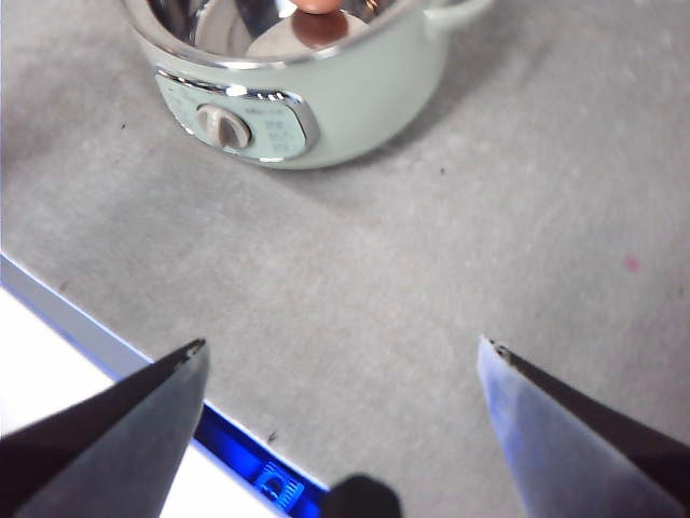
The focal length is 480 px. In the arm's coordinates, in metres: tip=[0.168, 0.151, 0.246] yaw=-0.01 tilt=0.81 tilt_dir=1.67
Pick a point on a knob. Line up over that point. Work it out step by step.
Knob: at (226, 130)
Going straight down, the gripper lands at: (386, 442)
Offset right in the image ~ -0.104 m
Offset up in the image ~ 0.196 m
Image right, in the arm's axes = (cos(yaw), sin(yaw)) = (cos(-0.01), sin(-0.01)) = (1.000, -0.010)
Image up, in the arm's axes = (-sin(yaw), cos(yaw)) = (0.010, 1.000)
Move = offset right * image right + offset up * image up = -0.104 * (1.000, -0.010) + 0.196 * (0.010, 1.000) = (-0.102, 0.197) m
Target = tip + move = (0.168, 0.151) + (-0.102, 0.197) = (0.066, 0.348) m
Length of the move = sqrt((-0.102)**2 + 0.197**2) = 0.222 m
Lined up before the move (within 0.02 m)? 0.222 >= 0.02, so no
